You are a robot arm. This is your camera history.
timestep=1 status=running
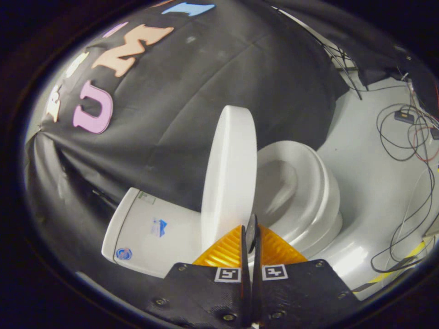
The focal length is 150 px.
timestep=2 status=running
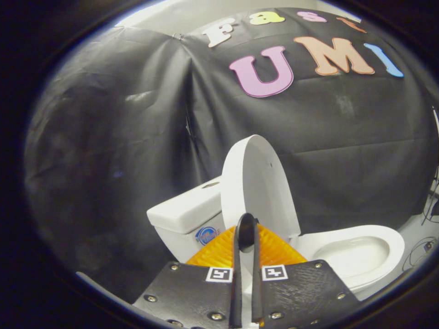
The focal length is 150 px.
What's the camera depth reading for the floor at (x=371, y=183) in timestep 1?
0.358 m
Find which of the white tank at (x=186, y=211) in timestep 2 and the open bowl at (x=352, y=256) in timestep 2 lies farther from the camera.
the open bowl
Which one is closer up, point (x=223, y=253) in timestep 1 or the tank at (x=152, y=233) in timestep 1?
point (x=223, y=253) in timestep 1
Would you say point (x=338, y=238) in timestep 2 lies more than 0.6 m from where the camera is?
no
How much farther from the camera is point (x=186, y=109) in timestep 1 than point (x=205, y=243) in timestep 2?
0.386 m
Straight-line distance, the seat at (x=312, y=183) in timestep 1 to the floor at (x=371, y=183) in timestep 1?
0.437 m
